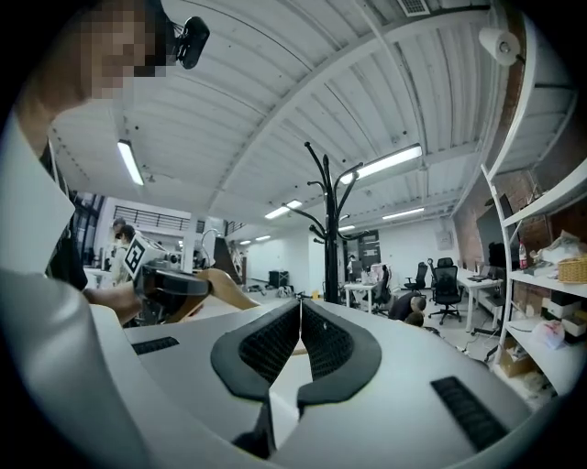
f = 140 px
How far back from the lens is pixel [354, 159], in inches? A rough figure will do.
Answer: Estimated at 80 in.
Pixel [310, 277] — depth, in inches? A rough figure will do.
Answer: About 176 in from the camera.
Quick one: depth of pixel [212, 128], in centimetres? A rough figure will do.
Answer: About 137 cm.
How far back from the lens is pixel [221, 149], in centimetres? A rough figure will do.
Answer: I'd estimate 177 cm.
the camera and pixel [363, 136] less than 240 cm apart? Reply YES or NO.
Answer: YES
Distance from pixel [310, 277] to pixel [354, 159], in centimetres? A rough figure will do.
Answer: Close to 365 cm.
